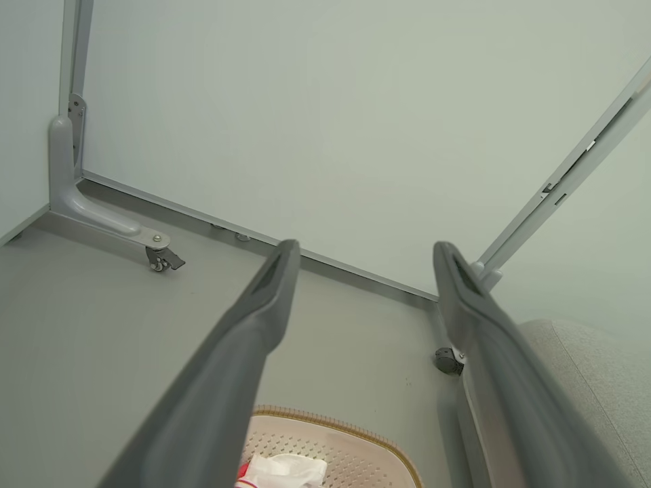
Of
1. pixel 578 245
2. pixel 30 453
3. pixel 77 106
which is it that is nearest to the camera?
pixel 30 453

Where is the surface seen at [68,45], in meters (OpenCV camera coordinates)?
(-0.378, -0.292, 0.493)

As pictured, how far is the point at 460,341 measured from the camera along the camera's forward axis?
83 mm

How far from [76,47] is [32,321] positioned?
1.517ft

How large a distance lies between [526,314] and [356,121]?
0.782 meters

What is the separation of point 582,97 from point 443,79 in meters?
0.297

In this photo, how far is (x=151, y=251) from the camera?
0.685 metres

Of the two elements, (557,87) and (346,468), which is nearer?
(346,468)

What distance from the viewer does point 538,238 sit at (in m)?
0.805

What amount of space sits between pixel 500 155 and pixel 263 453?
70.7 centimetres

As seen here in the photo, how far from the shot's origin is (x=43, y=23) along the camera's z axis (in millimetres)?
433

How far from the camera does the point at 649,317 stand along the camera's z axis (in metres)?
0.968

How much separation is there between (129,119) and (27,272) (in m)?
0.329

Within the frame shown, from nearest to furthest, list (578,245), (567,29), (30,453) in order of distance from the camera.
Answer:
(30,453)
(567,29)
(578,245)

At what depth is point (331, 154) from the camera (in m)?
0.693

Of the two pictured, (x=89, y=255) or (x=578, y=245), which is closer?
(x=89, y=255)

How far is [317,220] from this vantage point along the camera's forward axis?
0.791 meters

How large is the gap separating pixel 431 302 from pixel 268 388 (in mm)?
603

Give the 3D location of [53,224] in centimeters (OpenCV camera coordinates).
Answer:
(-54.4, -3.9, 69.7)

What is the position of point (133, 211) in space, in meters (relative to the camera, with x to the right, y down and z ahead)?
(-0.447, -0.078, 0.814)

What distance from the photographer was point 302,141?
67.9 cm

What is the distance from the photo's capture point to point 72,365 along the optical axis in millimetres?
531

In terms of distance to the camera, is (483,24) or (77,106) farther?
(77,106)
